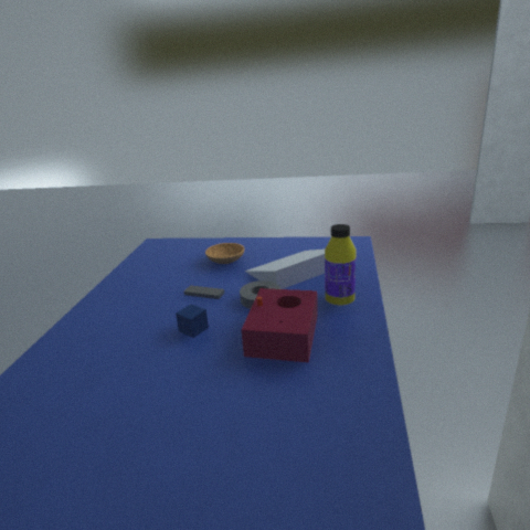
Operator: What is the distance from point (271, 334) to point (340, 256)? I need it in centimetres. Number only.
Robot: 18.7
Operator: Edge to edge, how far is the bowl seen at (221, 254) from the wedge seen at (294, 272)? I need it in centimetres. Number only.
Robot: 3.6
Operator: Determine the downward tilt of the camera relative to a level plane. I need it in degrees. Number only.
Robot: 25
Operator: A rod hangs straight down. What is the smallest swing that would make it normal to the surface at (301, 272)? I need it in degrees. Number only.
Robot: 90
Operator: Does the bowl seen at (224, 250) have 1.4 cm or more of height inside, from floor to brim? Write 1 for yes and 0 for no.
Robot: 1
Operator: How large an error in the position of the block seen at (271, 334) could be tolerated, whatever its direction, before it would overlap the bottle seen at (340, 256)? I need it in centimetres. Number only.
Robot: 4.5
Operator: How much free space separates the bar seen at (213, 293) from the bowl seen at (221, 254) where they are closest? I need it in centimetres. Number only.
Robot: 9.5
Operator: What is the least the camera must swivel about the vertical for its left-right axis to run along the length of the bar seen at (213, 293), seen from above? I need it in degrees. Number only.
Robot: 19
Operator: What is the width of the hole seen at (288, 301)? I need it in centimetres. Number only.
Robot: 3.8
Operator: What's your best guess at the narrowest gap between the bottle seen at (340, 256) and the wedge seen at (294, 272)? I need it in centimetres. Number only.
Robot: 6.5
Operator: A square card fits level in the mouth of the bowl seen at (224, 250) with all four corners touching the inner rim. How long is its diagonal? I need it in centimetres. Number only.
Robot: 7.8
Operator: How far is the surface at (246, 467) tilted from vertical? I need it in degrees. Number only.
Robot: 90
